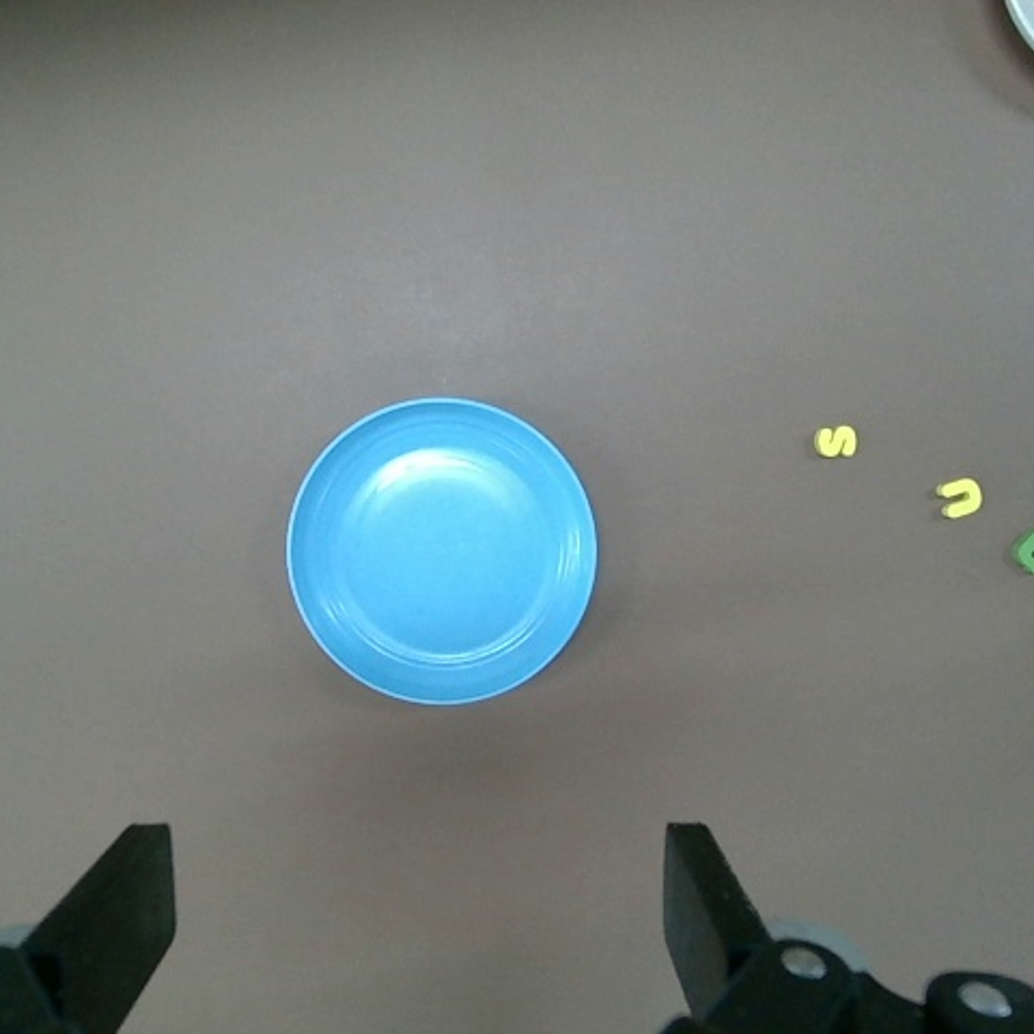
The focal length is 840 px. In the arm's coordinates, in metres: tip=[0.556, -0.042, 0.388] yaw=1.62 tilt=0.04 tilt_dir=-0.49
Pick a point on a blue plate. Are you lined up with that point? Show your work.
Blue plate: at (440, 543)
Spot straight below the gripper: (470, 550)
Gap right in the image ≈ -0.019 m
Gap up in the image ≈ 0.005 m
Image right, in the arm's axes = (cos(yaw), sin(yaw)) = (cos(1.62), sin(1.62)) = (-0.049, 0.999)
Image up, in the arm's axes = (-sin(yaw), cos(yaw)) = (-0.999, -0.049)
Move = gap right × image right + gap up × image up = -0.019 × (-0.049, 0.999) + 0.005 × (-0.999, -0.049) = (-0.004, -0.019) m
New position = tip + move = (0.556, -0.042) + (-0.004, -0.019) = (0.552, -0.061) m
Length of the move = √((-0.004)² + (-0.019)²) = 0.019 m
Lined up (within 0.02 m)? 0.019 < 0.02, so yes
